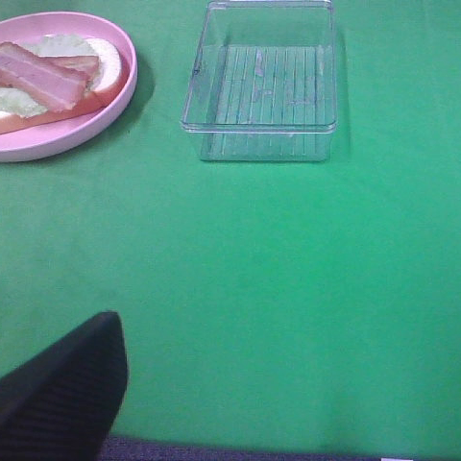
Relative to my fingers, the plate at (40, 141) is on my left.
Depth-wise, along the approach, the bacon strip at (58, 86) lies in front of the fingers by 37.9 cm.
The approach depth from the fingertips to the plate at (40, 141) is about 32.2 cm.
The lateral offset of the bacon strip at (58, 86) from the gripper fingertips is 21.7 cm to the left.
